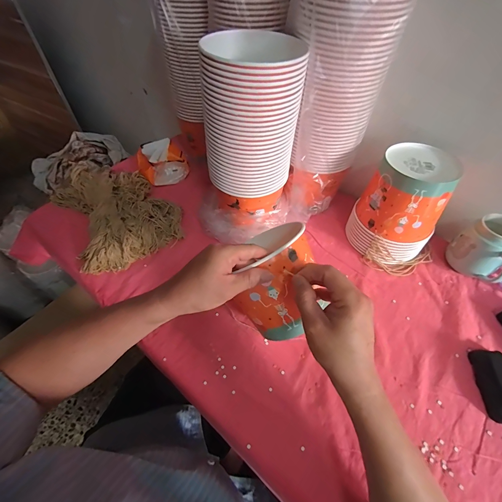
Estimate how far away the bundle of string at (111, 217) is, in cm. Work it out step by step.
Opposite edges: (80, 162), (126, 269)
Real size ≈ 28.3 cm
Size in pixels = √((126 - 80)² + (269 - 162)²) = 116 px
Focal length ≈ 270 px
Distance = focal length · real size / size in pixels = 270 · 28.3 / 116 = 65.9 cm
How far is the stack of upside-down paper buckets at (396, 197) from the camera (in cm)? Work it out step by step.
Opposite edges: (432, 146), (374, 262)
Real size ≈ 26.2 cm
Size in pixels = √((432 - 374)² + (262 - 146)²) = 130 px
Distance = focal length · real size / size in pixels = 270 · 26.2 / 130 = 54.4 cm
